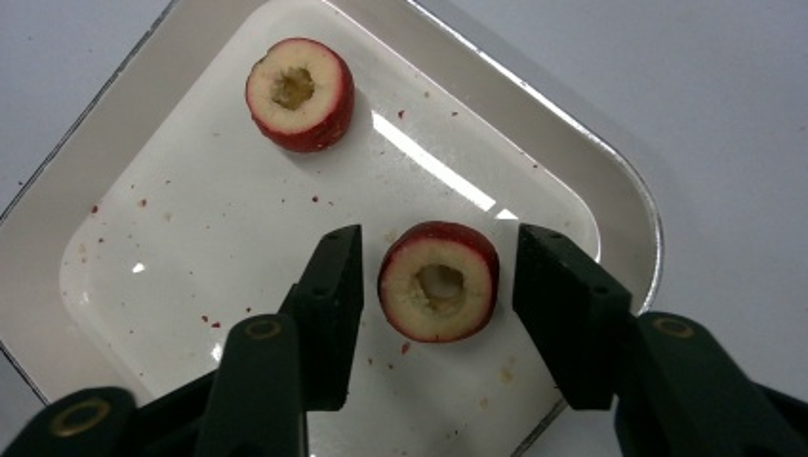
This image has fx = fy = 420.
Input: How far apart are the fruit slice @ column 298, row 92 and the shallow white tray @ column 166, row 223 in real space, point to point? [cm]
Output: 6cm.
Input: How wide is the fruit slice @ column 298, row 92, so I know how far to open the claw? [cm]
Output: 3cm.
